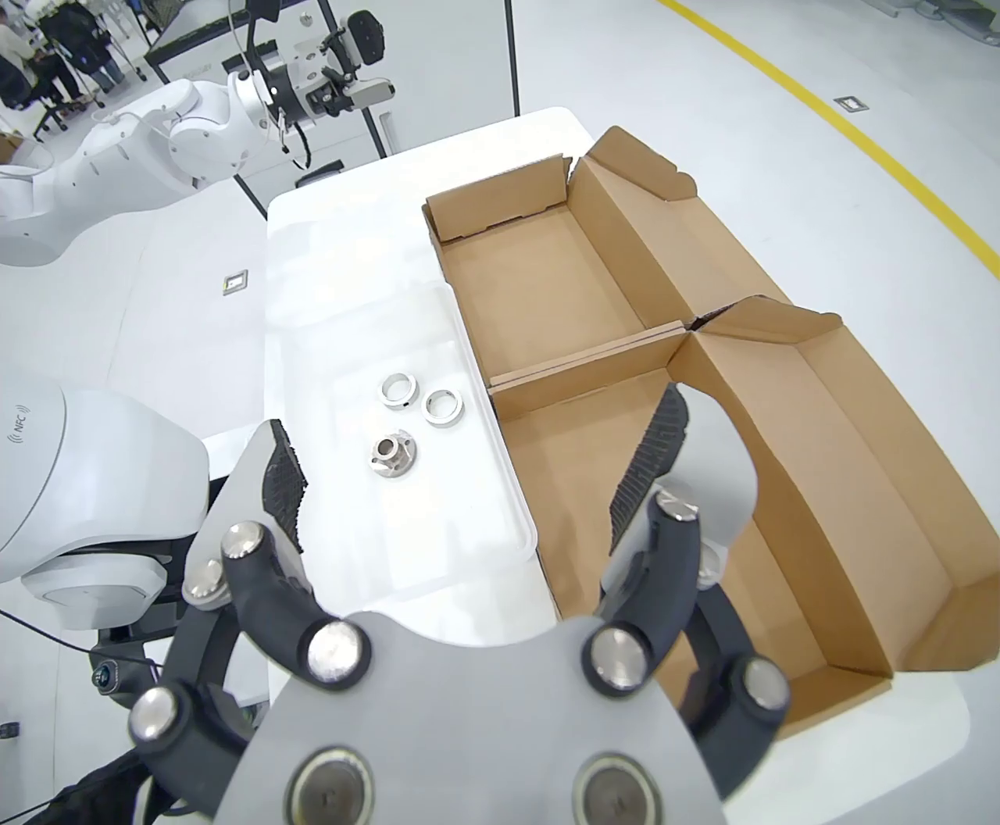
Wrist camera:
Tell me how wide the flanged hub is. [m] 0.054 meters.
I want to know how far the flanged hub is from the camera. [m] 0.408 meters.
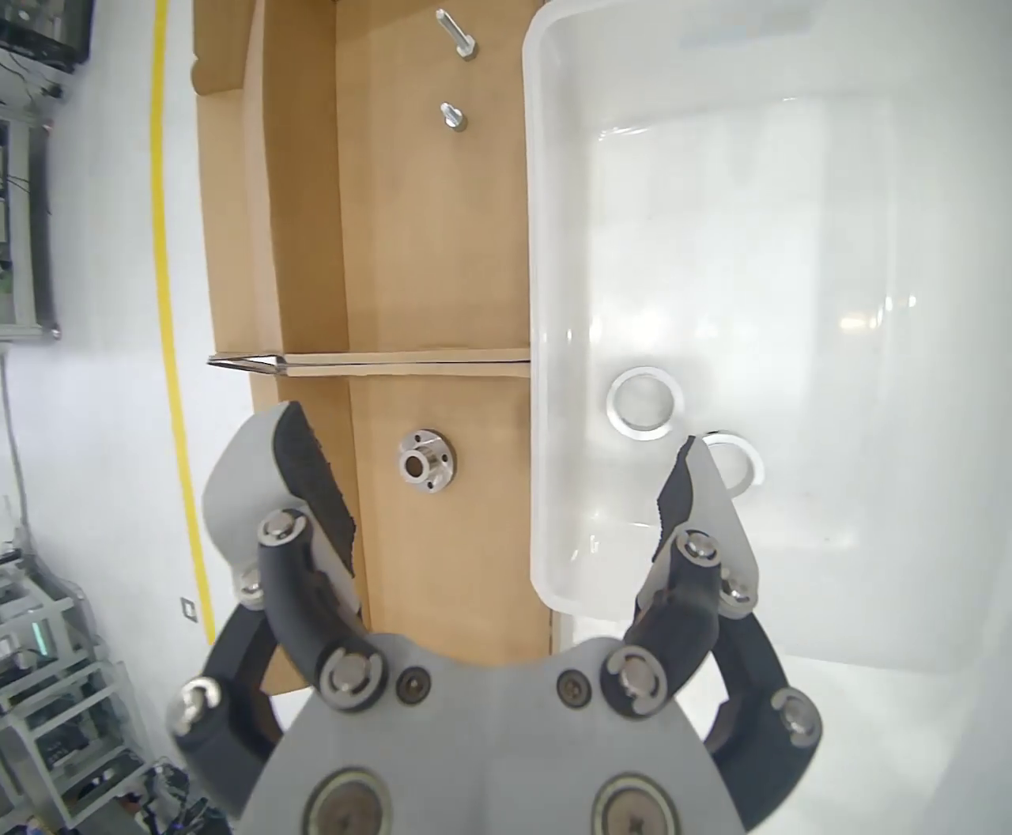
I want to know how far the flanged hub is from the camera. [m] 0.308 meters.
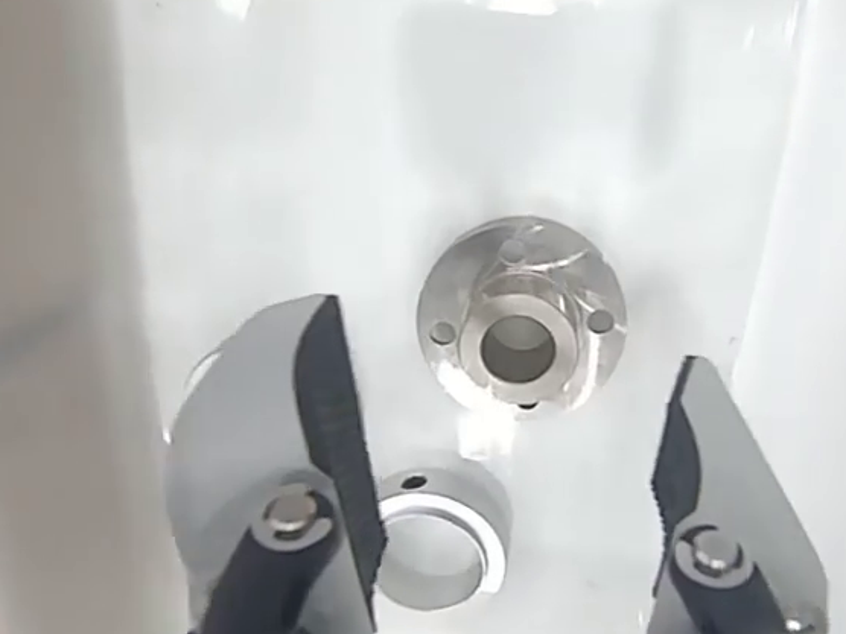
I want to know how far the metal flanged hub is from the camera. [m] 0.187 meters.
